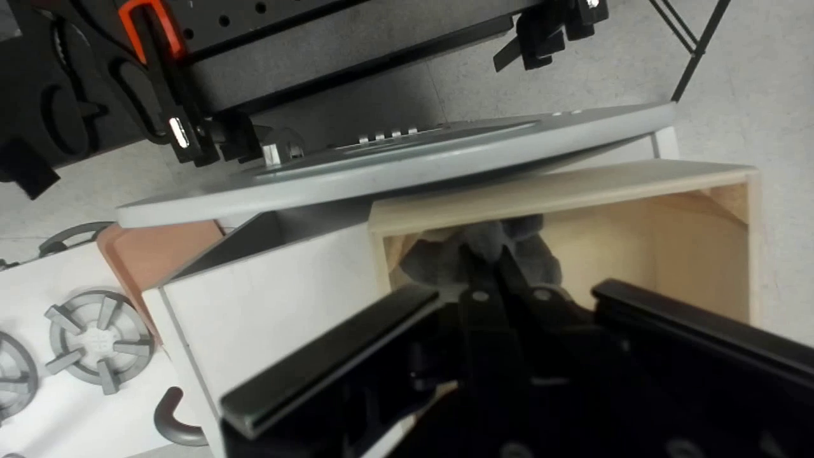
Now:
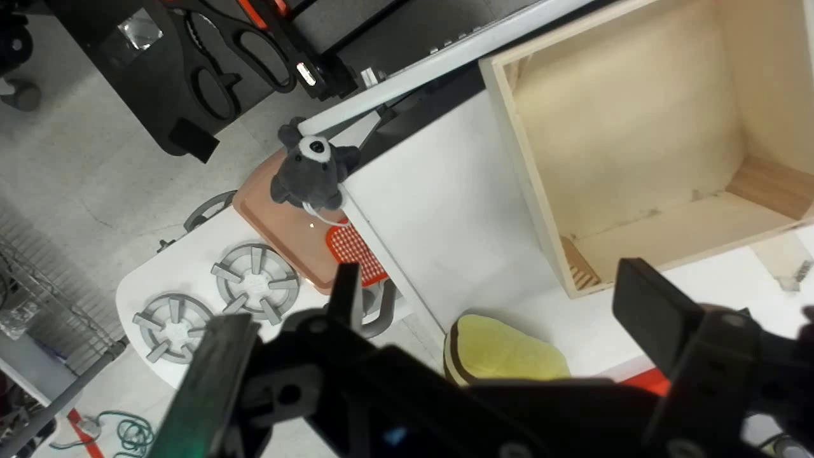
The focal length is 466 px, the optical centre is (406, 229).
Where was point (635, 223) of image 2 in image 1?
hidden
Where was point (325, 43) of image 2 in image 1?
[222, 101]
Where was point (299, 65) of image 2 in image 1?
[172, 119]
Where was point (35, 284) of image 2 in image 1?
out of view
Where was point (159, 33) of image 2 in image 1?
[16, 31]
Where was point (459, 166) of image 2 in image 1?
[321, 304]
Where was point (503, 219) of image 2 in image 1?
hidden
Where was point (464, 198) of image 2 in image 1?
hidden
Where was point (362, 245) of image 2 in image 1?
hidden
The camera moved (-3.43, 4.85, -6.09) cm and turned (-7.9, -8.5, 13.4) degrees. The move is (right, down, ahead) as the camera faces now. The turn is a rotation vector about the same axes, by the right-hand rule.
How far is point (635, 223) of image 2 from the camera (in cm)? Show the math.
Match in image 1: hidden, so can't triangulate
Depth by eye: about 28.7 cm
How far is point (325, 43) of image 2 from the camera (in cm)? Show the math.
Match in image 1: (222, 101)
Lens distortion: small
With the camera's turn undone = (222, 101) rotated by (7.9, 8.5, -13.4) degrees = (260, 77)
Disparity in x = 260 - 325 = -65 px
Pixels from centre = 260 - 406 = -146 px
Depth = (focal length * move right - pixels from centre * move ahead) / disparity = (466 * (-3.43) - (-146) * (-6.09)) / (-65) = (-1598.38 - 889.14) / (-65) = -2487.52 / (-65) = 38.3 cm
